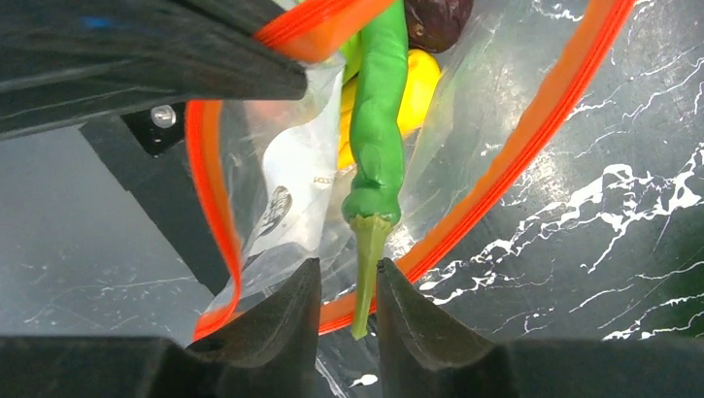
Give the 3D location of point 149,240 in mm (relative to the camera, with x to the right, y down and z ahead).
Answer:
(-186, 38, 384)

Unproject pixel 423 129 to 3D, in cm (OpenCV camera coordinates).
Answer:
(5.6, -5.4, 32.8)

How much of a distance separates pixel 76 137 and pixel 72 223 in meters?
0.084

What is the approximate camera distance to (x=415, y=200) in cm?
34.6

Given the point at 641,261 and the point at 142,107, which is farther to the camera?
the point at 641,261

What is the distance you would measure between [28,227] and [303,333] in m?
0.420

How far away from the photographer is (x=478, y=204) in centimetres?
13.8

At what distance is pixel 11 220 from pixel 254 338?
44.4 centimetres

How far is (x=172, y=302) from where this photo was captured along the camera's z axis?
40.1 cm

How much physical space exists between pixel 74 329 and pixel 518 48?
0.489 metres

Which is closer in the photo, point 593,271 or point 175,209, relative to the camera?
point 593,271

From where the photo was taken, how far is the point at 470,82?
312mm

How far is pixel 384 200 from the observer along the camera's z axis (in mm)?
166

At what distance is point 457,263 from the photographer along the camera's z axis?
35.5 cm

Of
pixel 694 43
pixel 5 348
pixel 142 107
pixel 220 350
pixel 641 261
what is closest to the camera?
pixel 5 348

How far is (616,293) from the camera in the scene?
1.133 feet

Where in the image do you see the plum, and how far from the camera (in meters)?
(438, 8), 0.212 meters

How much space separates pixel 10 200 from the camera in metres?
0.391
